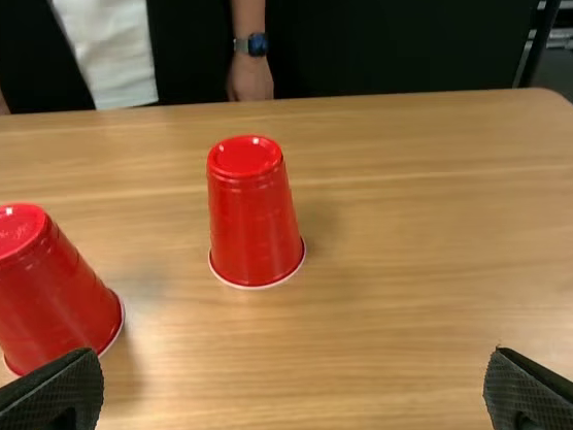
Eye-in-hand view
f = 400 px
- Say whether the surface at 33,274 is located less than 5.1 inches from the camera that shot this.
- no
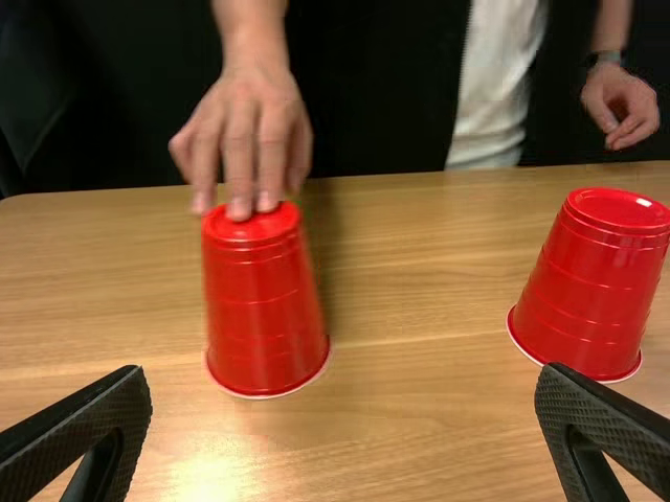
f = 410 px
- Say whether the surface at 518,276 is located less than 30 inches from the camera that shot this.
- yes
